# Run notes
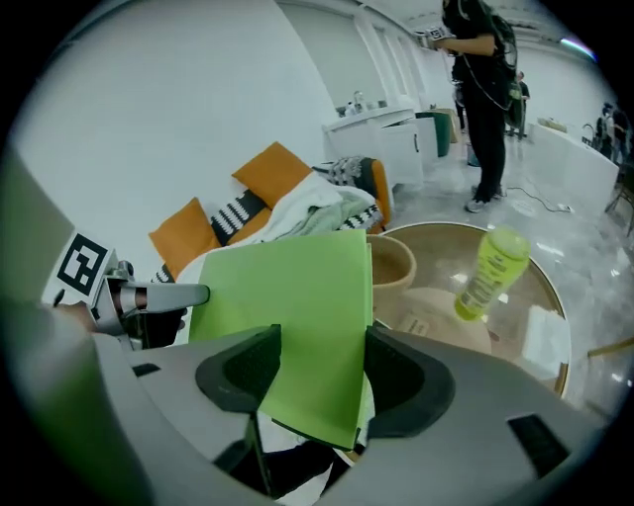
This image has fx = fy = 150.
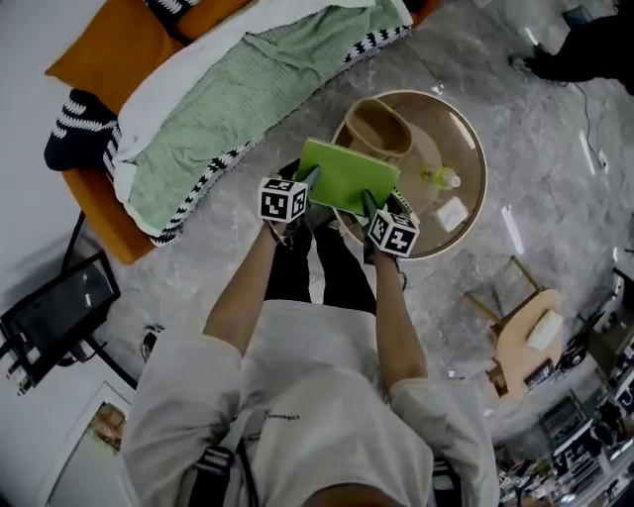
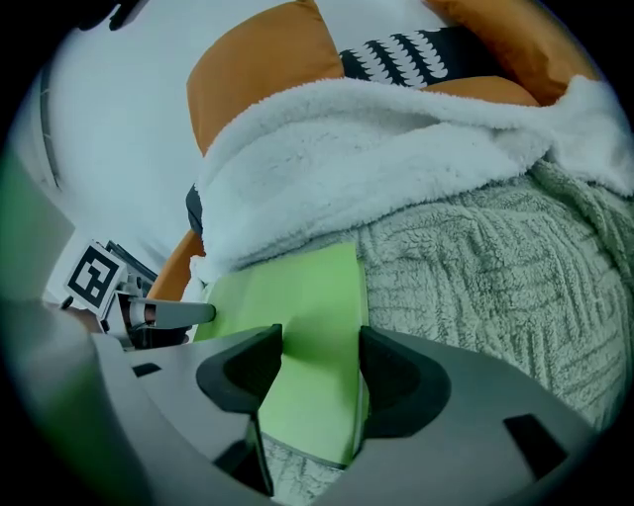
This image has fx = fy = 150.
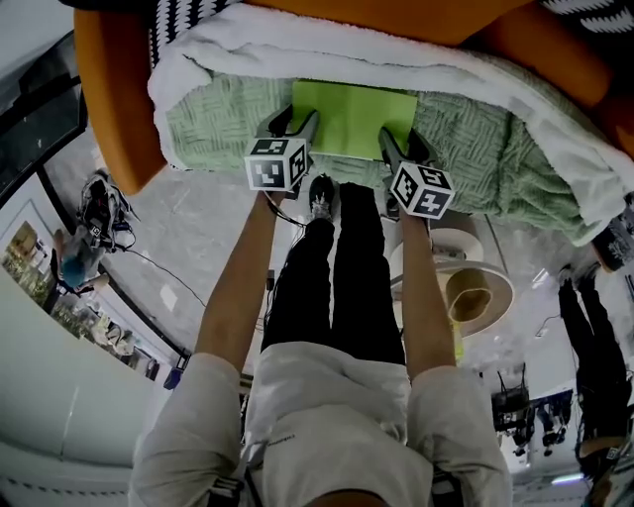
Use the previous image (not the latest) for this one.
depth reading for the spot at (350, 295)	9.8 centimeters
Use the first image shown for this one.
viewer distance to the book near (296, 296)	10.5 centimeters
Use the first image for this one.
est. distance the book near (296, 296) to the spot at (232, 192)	104.5 centimeters
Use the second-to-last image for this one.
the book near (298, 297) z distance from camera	11.0 centimeters
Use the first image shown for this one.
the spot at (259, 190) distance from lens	82.0 centimeters
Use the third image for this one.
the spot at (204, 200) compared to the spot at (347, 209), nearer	the spot at (347, 209)
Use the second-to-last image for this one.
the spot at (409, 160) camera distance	11.4 centimeters
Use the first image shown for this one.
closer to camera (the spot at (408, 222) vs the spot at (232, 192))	the spot at (232, 192)
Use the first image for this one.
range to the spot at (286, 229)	73.4 centimeters
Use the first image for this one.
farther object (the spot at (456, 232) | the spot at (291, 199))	the spot at (291, 199)
